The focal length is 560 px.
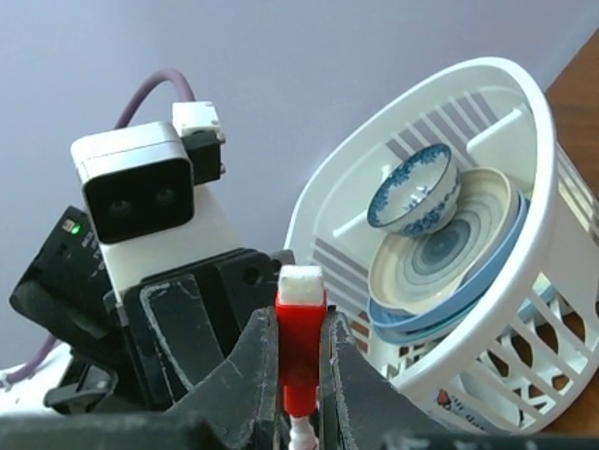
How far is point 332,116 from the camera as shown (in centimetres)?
71.4

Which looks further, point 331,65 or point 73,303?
point 331,65

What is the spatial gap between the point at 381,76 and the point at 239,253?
536mm

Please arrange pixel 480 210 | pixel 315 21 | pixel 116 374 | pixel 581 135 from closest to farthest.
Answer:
pixel 116 374, pixel 480 210, pixel 581 135, pixel 315 21

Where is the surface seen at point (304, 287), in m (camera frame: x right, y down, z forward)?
(0.001, 0.015, 0.134)

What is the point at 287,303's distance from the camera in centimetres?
13.1

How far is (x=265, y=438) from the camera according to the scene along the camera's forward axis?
2.76 inches

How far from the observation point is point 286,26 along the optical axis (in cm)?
67.0

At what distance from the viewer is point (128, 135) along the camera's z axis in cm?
21.4

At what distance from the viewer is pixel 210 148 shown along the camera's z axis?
0.743 ft

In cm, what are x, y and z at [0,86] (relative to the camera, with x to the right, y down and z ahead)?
(-33.0, -15.3, 61.9)

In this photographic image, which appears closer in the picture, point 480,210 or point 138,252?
point 138,252

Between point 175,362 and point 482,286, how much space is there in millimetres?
341

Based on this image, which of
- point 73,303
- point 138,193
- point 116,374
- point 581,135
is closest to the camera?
point 138,193

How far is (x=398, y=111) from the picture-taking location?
663mm

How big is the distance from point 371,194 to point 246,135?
175 millimetres

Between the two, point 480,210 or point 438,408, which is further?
point 480,210

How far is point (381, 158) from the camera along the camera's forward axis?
705 mm

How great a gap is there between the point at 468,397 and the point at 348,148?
1.277 ft

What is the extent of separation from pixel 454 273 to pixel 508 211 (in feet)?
0.25

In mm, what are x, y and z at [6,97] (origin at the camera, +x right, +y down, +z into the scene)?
(-327, -142, 624)

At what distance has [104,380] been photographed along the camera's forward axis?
330 millimetres

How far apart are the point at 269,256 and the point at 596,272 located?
12.47 inches
